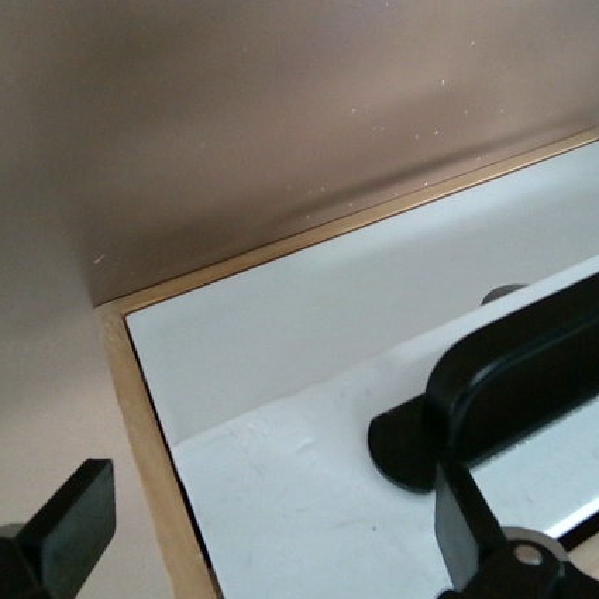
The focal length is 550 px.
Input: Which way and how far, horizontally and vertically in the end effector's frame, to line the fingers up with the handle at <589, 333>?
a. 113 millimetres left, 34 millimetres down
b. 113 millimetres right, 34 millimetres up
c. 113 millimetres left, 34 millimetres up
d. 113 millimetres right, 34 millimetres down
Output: b
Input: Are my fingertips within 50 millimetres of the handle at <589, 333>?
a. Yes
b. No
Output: b
